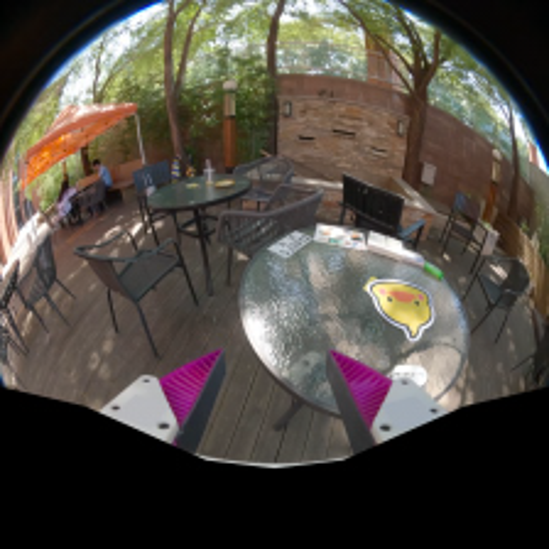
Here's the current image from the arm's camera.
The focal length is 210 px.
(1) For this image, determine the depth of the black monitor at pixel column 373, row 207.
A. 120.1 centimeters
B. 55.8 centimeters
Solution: A. 120.1 centimeters
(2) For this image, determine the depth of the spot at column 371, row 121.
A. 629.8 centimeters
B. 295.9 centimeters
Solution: B. 295.9 centimeters
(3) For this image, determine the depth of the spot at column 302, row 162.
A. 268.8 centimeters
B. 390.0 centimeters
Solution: B. 390.0 centimeters
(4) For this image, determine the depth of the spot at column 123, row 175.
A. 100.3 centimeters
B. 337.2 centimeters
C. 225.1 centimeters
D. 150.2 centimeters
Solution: B. 337.2 centimeters
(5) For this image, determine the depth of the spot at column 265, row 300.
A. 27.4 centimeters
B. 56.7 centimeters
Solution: B. 56.7 centimeters
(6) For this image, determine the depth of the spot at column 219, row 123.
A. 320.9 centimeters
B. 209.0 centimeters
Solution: A. 320.9 centimeters
